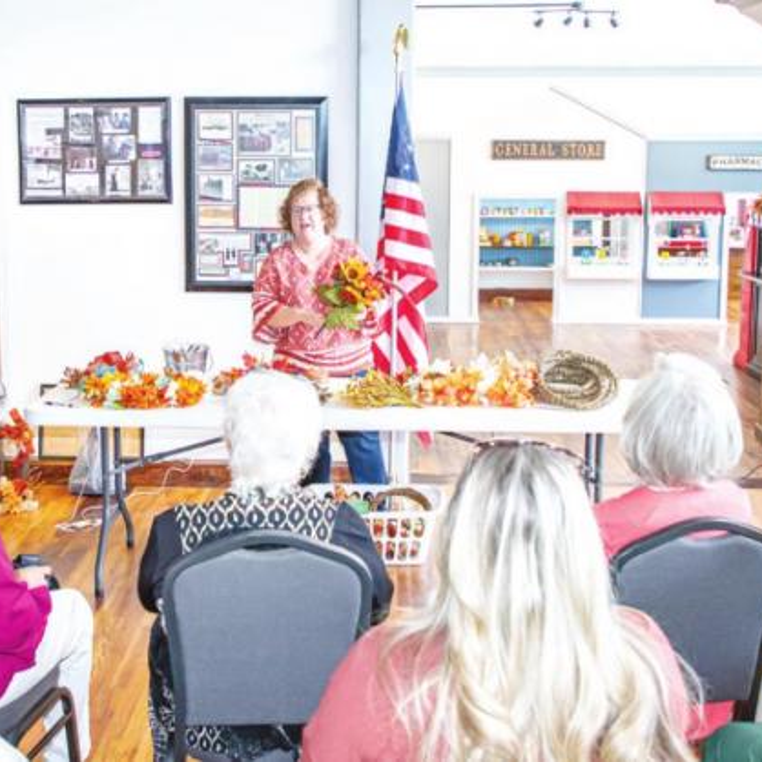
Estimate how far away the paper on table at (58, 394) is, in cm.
489.5
